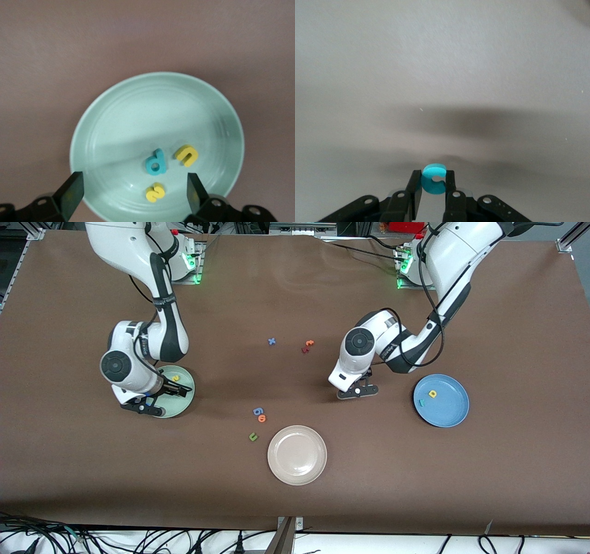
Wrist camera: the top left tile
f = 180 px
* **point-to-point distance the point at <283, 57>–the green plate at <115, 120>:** 0.216 m
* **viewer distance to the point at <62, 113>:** 0.205 m
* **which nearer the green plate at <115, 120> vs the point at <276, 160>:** the green plate at <115, 120>
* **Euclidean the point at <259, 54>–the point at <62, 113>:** 0.242 m
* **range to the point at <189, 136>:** 0.222 m
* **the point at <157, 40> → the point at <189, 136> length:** 0.118 m
